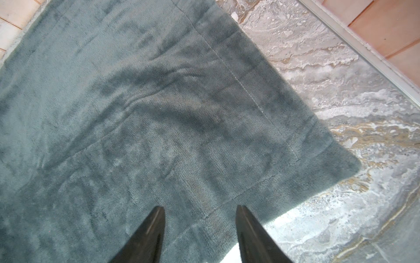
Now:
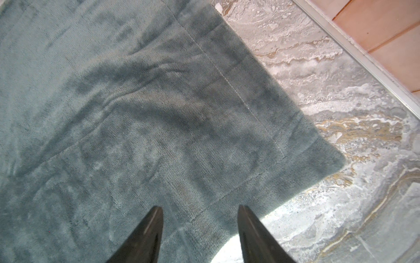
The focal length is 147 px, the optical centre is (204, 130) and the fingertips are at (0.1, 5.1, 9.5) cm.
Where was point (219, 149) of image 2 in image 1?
[232, 150]
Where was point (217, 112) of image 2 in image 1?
[232, 115]
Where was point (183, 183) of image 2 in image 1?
[197, 181]
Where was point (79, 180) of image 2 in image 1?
[100, 175]
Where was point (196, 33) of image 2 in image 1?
[213, 40]
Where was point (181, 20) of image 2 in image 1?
[199, 28]
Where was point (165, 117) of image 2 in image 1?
[181, 118]
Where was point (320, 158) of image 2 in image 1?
[334, 162]
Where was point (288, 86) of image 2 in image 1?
[302, 91]
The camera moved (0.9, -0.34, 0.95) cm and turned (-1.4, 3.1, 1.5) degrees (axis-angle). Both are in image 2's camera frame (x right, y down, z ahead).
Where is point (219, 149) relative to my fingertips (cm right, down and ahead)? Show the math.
Match in image 1: (232, 150)
Lens distortion: small
With the camera's turn undone = (232, 150) rotated by (1.4, -3.1, -1.5) degrees = (224, 146)
Disparity in x = 224 − 219 = 5 px, too small to triangulate
Depth by eye ≈ 19.1 cm
Right of the camera ≈ 1.9 cm
Down from the camera ≈ 2.3 cm
Offset = (right, down, depth) − fingertips = (1.9, 2.3, 19.1) − (0.1, 5.1, 9.5) = (1.8, -2.8, 9.6) cm
Between the fingers? no
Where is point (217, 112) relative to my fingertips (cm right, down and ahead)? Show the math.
Match in image 1: (232, 115)
Lens distortion: small
With the camera's turn undone = (232, 115) rotated by (1.4, -3.1, -1.5) degrees = (223, 111)
Disparity in x = 223 − 217 = 6 px, too small to triangulate
Depth by eye ≈ 19.3 cm
Right of the camera ≈ 1.8 cm
Down from the camera ≈ -2.2 cm
Offset = (right, down, depth) − fingertips = (1.8, -2.2, 19.3) − (0.1, 5.1, 9.5) = (1.7, -7.3, 9.8) cm
Between the fingers? no
